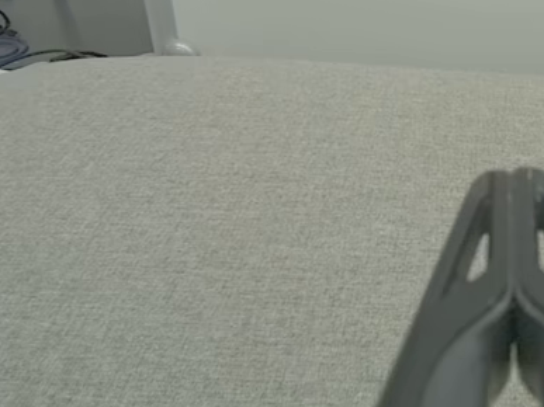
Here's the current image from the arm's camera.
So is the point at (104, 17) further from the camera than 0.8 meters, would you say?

Yes

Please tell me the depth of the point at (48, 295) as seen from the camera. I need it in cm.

Roughly 32 centimeters

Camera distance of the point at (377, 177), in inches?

Roughly 14 inches

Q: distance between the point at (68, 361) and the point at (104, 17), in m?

Roughly 1.31 meters

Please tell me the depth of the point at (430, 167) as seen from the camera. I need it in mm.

Roughly 349 millimeters

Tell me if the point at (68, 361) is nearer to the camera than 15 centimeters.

No

